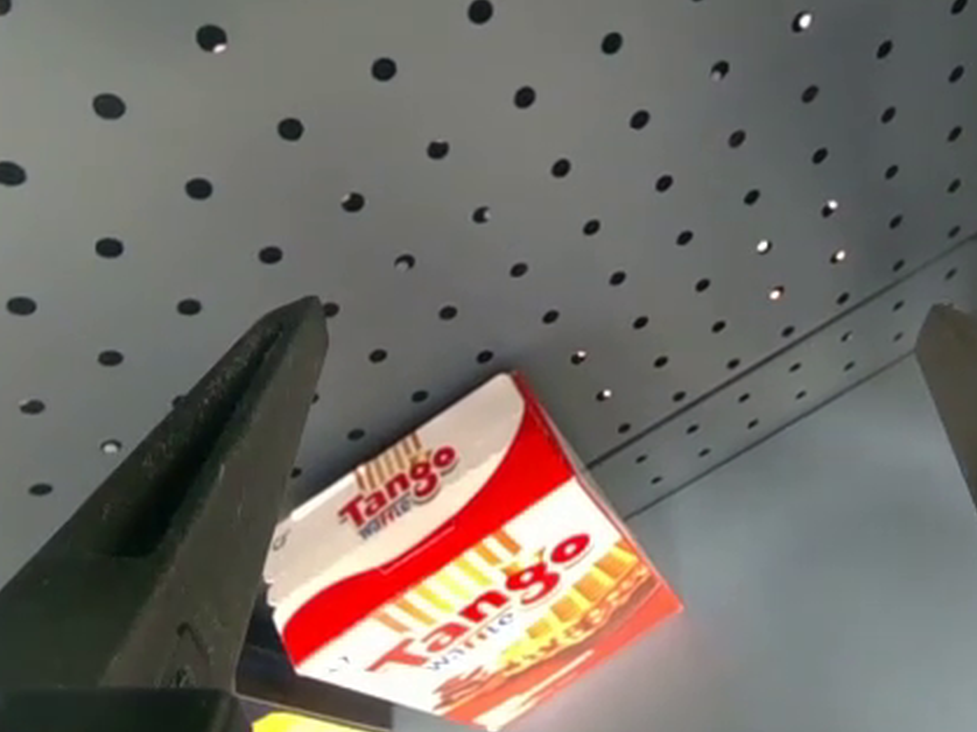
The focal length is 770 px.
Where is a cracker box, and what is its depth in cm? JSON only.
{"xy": [465, 581], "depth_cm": 22.8}
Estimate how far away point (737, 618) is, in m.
0.316
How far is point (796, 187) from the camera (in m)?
0.248
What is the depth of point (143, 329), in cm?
19.4
